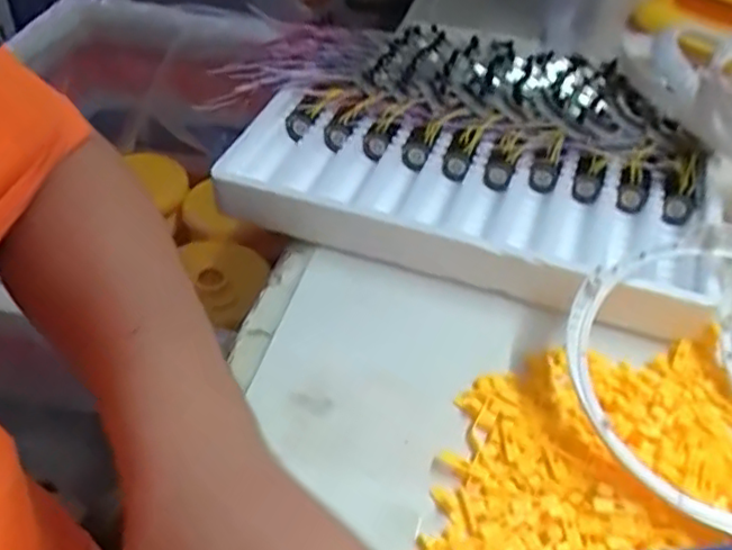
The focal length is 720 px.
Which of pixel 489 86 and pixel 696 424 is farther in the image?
pixel 489 86

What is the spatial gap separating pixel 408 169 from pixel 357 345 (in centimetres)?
17.8

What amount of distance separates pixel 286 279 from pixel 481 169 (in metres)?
0.176

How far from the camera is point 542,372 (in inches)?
17.08

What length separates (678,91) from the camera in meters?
0.522

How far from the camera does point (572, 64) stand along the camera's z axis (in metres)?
0.597

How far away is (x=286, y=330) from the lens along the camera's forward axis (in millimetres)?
452

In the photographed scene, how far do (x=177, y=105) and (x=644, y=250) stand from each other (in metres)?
0.866

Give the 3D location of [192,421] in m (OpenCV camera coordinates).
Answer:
(-0.061, 0.052, 0.255)

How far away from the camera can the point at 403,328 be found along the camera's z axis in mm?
456

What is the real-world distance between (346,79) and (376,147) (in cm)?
7.1

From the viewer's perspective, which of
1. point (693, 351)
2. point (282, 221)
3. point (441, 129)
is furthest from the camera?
point (441, 129)

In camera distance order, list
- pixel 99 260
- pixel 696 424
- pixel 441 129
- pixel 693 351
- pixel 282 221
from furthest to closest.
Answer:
pixel 441 129 → pixel 282 221 → pixel 693 351 → pixel 696 424 → pixel 99 260

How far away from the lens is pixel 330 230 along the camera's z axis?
48.8 cm

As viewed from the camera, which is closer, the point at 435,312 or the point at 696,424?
the point at 696,424

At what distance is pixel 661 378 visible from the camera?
1.410 feet

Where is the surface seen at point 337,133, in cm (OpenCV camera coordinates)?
(-2.2, -11.3, 57.1)

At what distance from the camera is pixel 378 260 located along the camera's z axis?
488 mm

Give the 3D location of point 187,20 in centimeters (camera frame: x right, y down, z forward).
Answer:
(-26.9, -38.3, 108.1)

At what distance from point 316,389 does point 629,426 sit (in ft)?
0.580

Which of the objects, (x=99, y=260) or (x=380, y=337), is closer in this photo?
(x=99, y=260)

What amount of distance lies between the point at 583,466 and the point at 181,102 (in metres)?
0.915

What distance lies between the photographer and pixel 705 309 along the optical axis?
0.432 m
